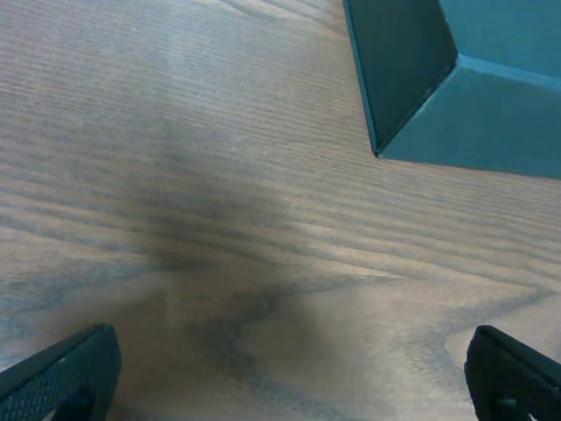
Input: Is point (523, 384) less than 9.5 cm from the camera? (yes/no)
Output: Yes
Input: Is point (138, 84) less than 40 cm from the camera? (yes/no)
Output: Yes
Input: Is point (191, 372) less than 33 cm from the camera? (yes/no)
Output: Yes
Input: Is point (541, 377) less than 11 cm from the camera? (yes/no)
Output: Yes
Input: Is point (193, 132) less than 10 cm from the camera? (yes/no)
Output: No
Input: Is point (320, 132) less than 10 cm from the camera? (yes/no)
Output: No
